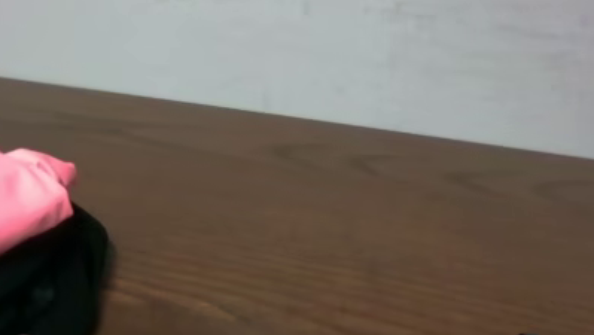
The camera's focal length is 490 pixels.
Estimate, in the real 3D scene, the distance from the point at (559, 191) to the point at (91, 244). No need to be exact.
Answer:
Roughly 48 cm.
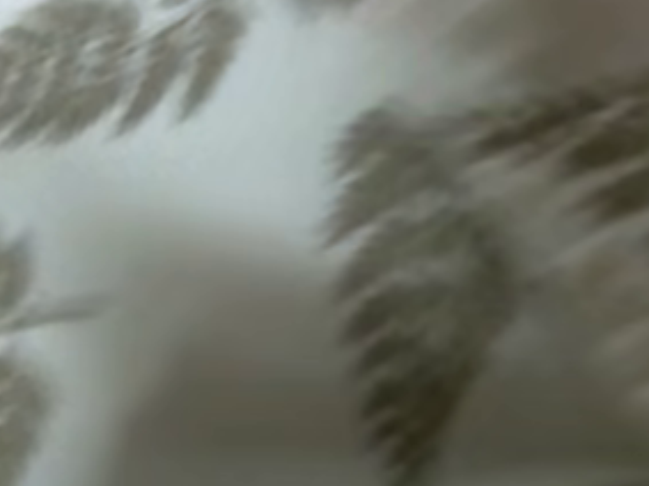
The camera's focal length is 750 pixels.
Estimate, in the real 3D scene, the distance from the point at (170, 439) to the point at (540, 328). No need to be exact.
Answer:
Roughly 6 cm.
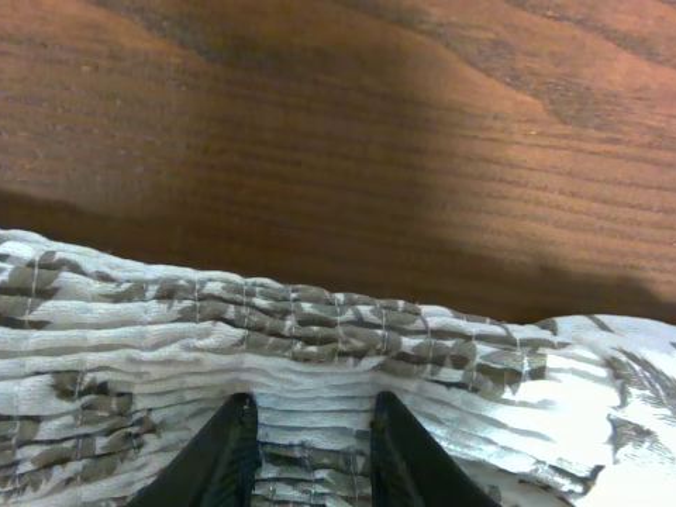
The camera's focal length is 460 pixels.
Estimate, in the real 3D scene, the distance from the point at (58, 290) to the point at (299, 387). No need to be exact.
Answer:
Roughly 5 cm.
